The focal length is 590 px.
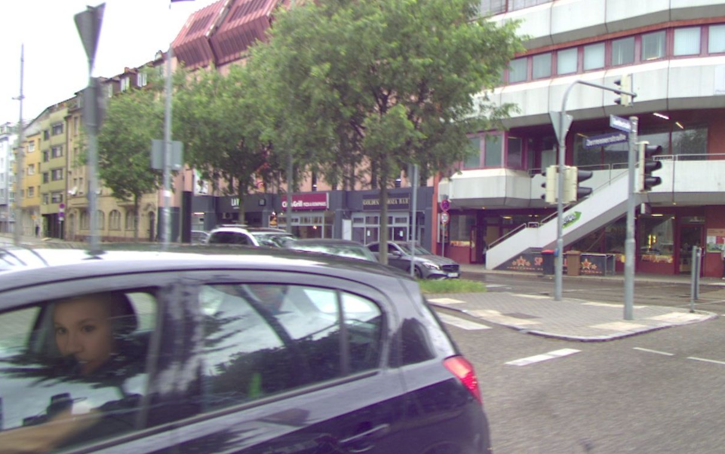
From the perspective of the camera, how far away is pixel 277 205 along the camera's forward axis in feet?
144

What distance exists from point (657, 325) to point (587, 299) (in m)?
4.12

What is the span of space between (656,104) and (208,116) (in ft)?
58.3

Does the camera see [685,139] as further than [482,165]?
No

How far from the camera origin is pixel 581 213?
25986 mm

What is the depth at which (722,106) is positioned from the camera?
24.0 meters

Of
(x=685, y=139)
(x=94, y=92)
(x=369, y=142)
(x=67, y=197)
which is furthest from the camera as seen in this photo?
(x=67, y=197)

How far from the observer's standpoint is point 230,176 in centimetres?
2372

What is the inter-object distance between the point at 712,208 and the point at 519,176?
331 inches

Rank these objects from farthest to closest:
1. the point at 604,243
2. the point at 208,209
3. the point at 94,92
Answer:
the point at 208,209 → the point at 604,243 → the point at 94,92

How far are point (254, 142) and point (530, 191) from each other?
15.2 m

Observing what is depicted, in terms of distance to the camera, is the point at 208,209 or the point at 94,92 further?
the point at 208,209

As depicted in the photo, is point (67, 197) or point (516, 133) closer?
point (516, 133)

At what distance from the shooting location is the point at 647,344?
830 cm

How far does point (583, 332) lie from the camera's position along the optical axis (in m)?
8.97

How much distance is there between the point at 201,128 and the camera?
19730 mm

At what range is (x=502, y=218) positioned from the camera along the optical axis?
3230cm

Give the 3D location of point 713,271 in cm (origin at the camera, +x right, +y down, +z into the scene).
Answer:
(1499, 182, 2477)

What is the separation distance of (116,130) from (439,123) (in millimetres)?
17590

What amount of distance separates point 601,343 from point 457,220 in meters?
27.0

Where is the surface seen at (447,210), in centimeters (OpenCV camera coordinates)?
(497, -89, 3447)

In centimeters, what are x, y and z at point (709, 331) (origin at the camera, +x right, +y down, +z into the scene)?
(571, 166, 953)

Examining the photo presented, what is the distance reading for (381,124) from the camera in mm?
14102
